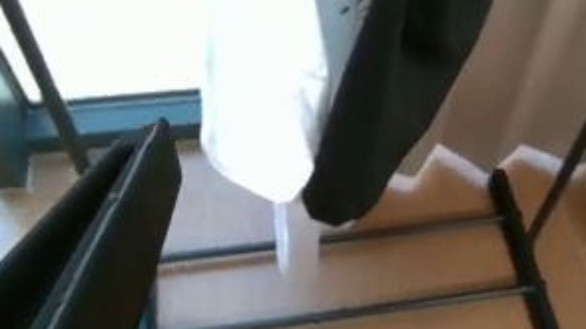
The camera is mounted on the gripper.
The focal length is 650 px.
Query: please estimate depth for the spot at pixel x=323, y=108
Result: 0.57 meters
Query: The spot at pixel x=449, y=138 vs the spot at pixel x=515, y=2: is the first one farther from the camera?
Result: Yep
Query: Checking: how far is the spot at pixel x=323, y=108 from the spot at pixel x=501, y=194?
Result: 0.90 meters
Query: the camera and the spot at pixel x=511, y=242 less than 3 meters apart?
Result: Yep
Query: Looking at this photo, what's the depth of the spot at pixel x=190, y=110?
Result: 1.46 meters
